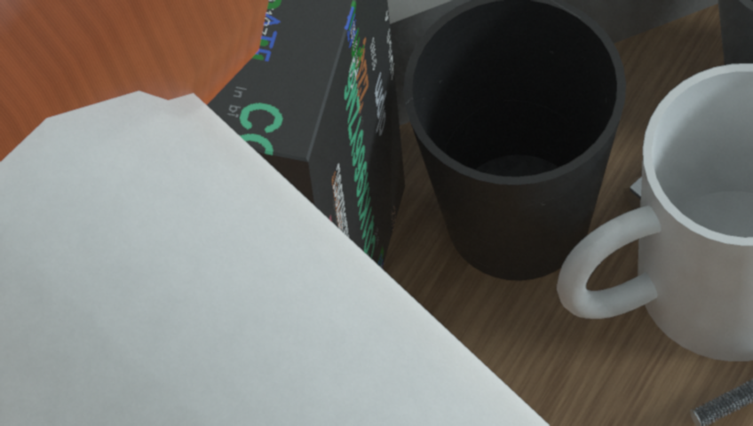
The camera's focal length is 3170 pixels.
the bolt seen at (723,405) distance from lens: 113.1 cm
pixel (515,122) distance to camera: 117.5 cm
the mug seen at (673,249) camera distance: 109.7 cm
depth reading for pixel (111,42): 48.8 cm
d(pixel (362,216), the mug seen at (673,249)): 10.9 cm
nearer the camera, pixel (362,216) or pixel (60,102): pixel (60,102)
